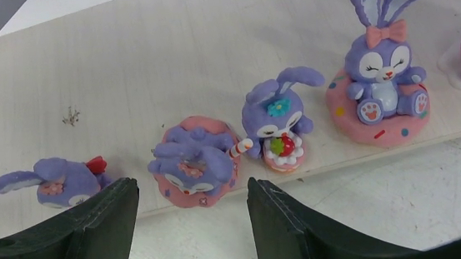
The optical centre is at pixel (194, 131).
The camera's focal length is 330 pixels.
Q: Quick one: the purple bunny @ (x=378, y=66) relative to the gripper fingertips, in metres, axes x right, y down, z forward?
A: [0.110, -0.057, 0.040]
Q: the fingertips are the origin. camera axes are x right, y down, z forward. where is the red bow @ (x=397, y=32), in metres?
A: [0.118, -0.075, 0.034]
